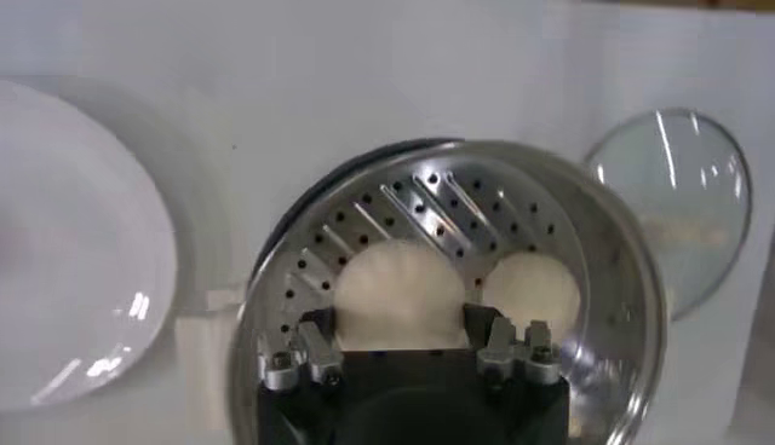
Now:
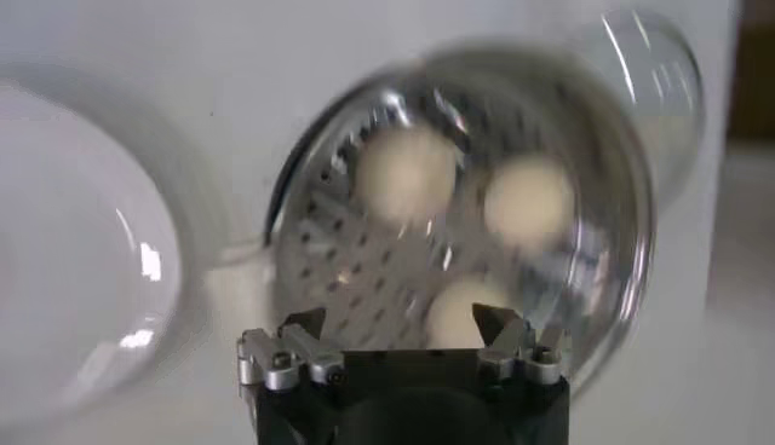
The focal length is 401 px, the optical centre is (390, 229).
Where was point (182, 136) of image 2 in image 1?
[198, 165]
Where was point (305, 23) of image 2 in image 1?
[333, 73]
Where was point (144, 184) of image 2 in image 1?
[153, 207]
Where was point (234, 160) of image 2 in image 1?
[244, 194]
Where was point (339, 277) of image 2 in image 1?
hidden
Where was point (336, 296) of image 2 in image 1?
hidden
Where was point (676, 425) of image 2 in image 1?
out of view
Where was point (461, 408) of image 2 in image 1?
on the gripper
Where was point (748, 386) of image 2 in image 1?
out of view
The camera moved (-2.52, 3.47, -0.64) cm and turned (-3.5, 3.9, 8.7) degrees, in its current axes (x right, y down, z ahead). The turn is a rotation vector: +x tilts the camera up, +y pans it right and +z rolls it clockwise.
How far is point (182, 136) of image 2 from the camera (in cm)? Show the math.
Same point in image 1: (198, 165)
Lens distortion: small
Without the rotation = (198, 165) rotated by (3.5, -3.9, -8.7) degrees = (151, 170)
Parallax in y = 170 - 136 = 34 px
Pixels from centre = 170 - 229 = -59 px
Depth = (focal length × move down - pixels from centre × move ahead) / parallax = (401 × 3.47 - (-59) × (-0.64)) / 34 = (1391.47 - 37.76) / 34 = 1353.71 / 34 = 39.8 cm
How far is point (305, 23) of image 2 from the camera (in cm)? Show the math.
Same point in image 1: (333, 73)
Lens distortion: small
Without the rotation = (333, 73) rotated by (3.5, -3.9, -8.7) degrees = (277, 55)
Parallax in y = 55 - 23 = 32 px
Pixels from centre = 55 - 229 = -174 px
Depth = (focal length × move down - pixels from centre × move ahead) / parallax = (401 × 3.47 - (-174) × (-0.64)) / 32 = (1391.47 - 111.36) / 32 = 1280.11 / 32 = 40.0 cm
